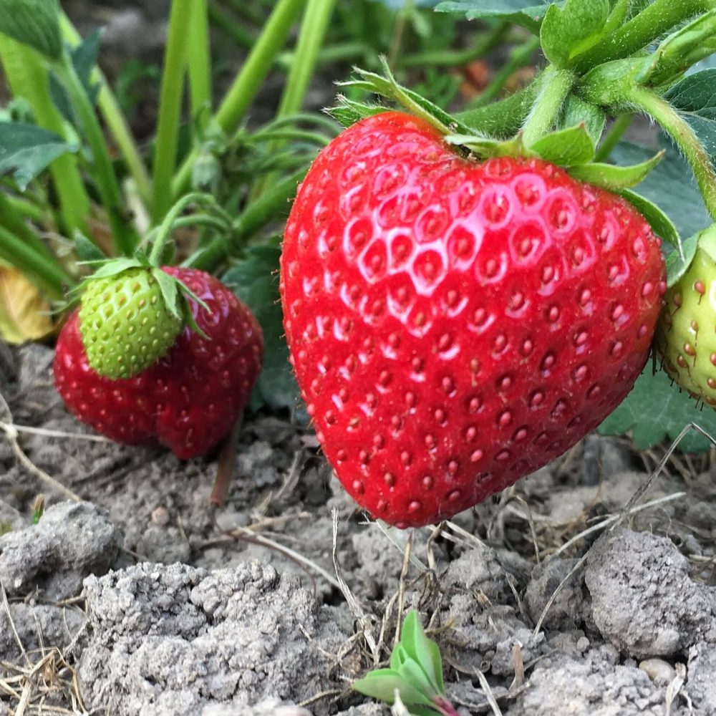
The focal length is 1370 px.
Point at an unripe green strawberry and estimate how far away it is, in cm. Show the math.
Position in the image: (127, 323)
Edges: (119, 377), (135, 267)
Size in the image = sqrt((135 - 119)^2 + (377 - 267)^2) = 111 px
Real size ≈ 1.4 cm
Depth = focal length * real size / size in the image = 1370 * 1.4 / 111 = 17.3 cm
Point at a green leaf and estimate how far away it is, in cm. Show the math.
Position in the image: (271, 320)
Edges: (253, 247), (281, 407)
Size in the image = sqrt((281 - 253)^2 + (407 - 247)^2) = 162 px
Real size ≈ 2.5 cm
Depth = focal length * real size / size in the image = 1370 * 2.5 / 162 = 21.1 cm
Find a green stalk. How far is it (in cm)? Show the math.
Position in the image: (97, 155)
Edges: (64, 54), (129, 253)
Size in the image = sqrt((129 - 64)^2 + (253 - 54)^2) = 209 px
Real size ≈ 3.3 cm
Depth = focal length * real size / size in the image = 1370 * 3.3 / 209 = 21.6 cm
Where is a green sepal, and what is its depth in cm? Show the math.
Position in the image: (406, 99)
Edges: (356, 71), (469, 133)
Size in the image = sqrt((469 - 356)^2 + (133 - 71)^2) = 129 px
Real size ≈ 1.4 cm
Depth = focal length * real size / size in the image = 1370 * 1.4 / 129 = 14.9 cm
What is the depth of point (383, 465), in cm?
14.6
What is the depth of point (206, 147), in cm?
21.3
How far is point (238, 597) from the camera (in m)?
0.156
